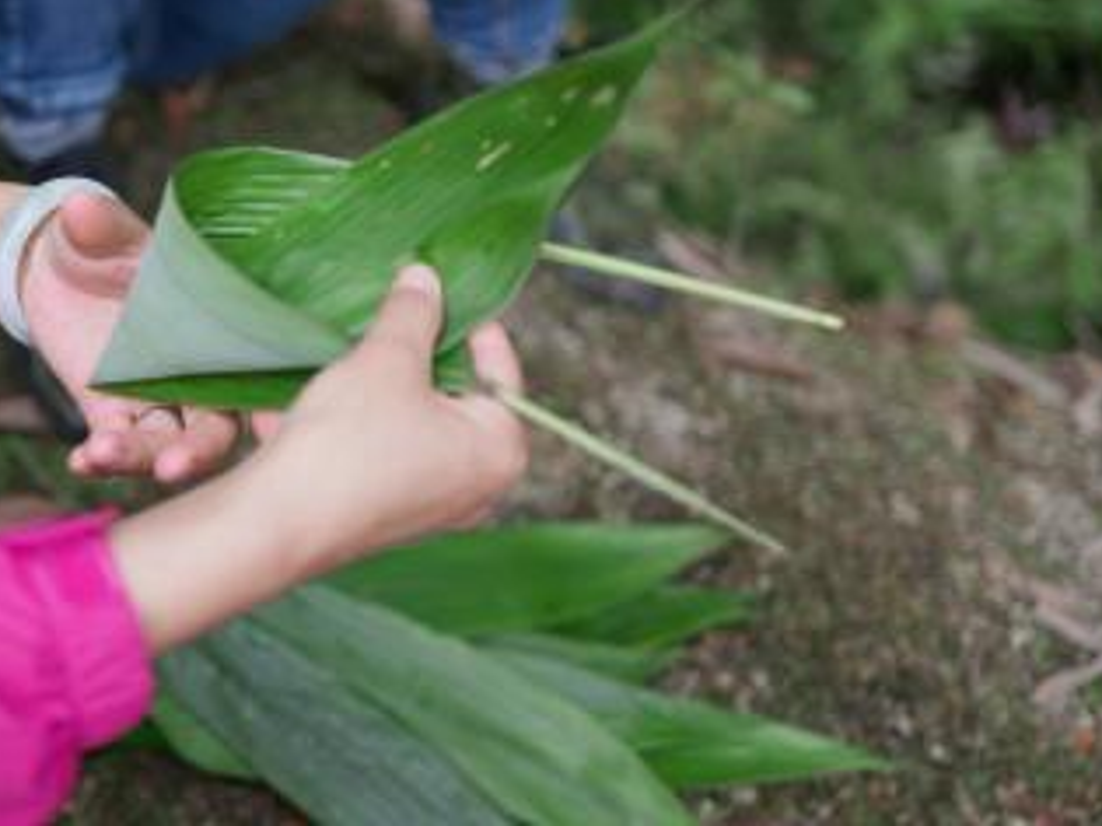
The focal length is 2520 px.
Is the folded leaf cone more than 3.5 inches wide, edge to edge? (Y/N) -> Y
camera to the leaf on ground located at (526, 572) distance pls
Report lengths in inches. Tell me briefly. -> 55.3 inches, roughly.
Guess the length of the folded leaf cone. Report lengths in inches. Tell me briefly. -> Around 11.1 inches, longest side.
